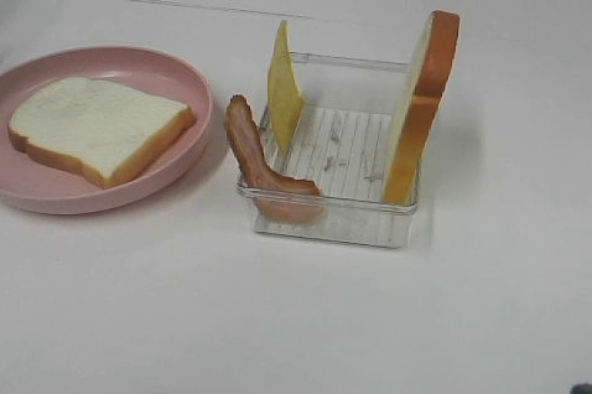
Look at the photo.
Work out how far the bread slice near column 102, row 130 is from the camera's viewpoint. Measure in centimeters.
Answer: 51.2 centimeters
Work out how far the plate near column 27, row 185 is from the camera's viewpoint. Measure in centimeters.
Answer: 49.6 centimeters
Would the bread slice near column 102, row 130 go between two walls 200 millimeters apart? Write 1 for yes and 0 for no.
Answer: 1
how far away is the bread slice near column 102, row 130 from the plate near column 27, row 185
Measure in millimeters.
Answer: 72 millimeters
